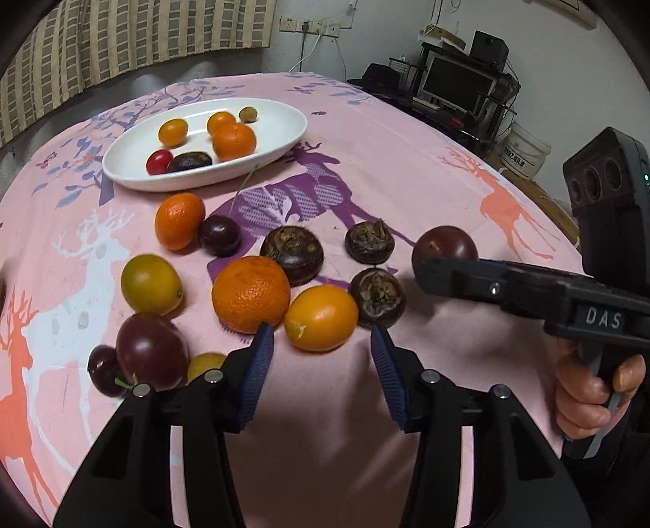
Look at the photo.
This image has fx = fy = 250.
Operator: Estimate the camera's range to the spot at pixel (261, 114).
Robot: 32 cm
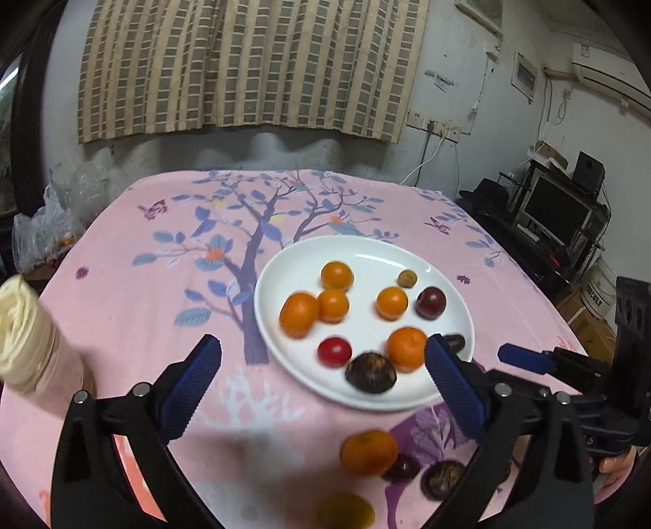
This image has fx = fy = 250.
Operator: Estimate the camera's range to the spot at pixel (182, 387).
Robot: 7 cm
